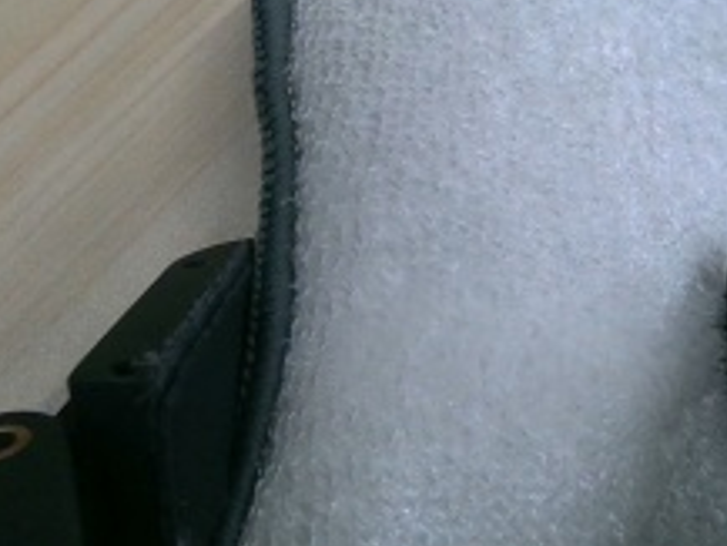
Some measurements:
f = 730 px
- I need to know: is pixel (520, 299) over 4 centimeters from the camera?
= Yep
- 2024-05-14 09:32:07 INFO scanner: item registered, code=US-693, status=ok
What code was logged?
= The logged code was US-693.
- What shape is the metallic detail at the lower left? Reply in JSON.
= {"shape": "ring"}
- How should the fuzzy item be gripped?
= Pinch it gently by its dark stitched edge, since it looks soft and could bend.
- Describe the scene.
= A close-up shows a fuzzy, pale grey fabric item with a dark stitched border, lying over a light wood-grain surface. Black gripper parts are visible at the lower left, right beside the border. A dark, blurry patch shows at the right edge.
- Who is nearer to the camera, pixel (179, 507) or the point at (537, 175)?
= pixel (179, 507)
